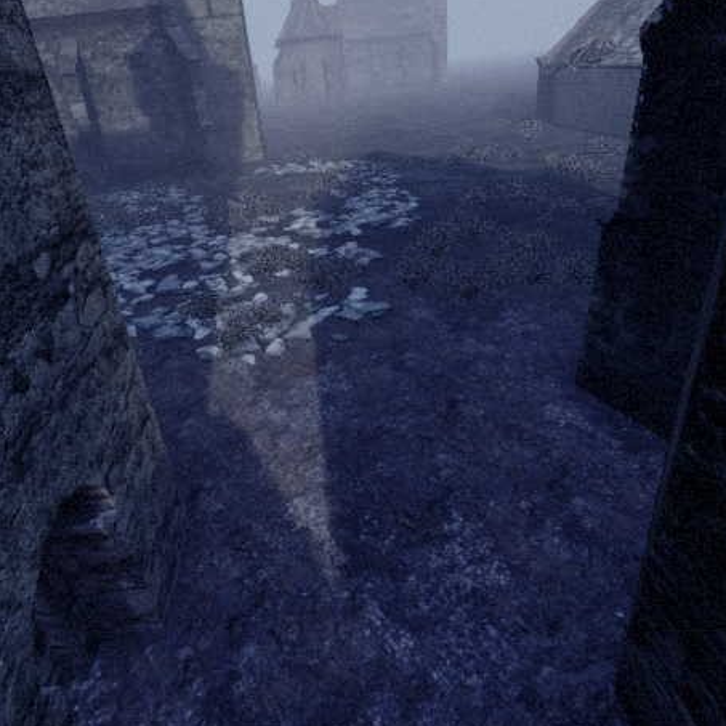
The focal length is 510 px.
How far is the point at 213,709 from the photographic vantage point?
12.6ft

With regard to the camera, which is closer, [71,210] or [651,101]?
[71,210]

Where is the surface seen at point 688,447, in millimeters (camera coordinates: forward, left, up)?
(2650, -1576, -400)

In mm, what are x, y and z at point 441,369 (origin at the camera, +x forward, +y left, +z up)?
(7493, -1105, -60)

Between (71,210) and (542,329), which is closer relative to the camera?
(71,210)

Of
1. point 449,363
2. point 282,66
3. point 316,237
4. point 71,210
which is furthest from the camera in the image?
point 282,66

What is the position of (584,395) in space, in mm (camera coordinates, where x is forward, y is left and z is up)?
(6774, -2790, -374)

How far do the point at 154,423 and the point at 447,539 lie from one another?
9.54 feet

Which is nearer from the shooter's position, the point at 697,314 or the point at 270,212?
the point at 697,314

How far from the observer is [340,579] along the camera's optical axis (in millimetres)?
4693

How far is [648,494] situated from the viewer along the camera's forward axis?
5337mm

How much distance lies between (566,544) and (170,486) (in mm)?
3676

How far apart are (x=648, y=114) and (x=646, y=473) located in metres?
3.57

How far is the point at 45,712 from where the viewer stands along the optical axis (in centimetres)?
255

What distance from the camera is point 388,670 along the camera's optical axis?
13.2 feet

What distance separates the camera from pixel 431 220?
13.9 m

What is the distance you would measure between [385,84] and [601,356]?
7842 cm

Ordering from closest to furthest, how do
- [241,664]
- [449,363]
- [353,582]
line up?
[241,664]
[353,582]
[449,363]

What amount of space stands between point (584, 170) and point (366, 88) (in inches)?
2626

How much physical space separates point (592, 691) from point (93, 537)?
365 centimetres

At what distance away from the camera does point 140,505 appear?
4.04 meters

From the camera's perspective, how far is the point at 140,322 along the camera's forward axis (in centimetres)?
934

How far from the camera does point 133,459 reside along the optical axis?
13.1 ft
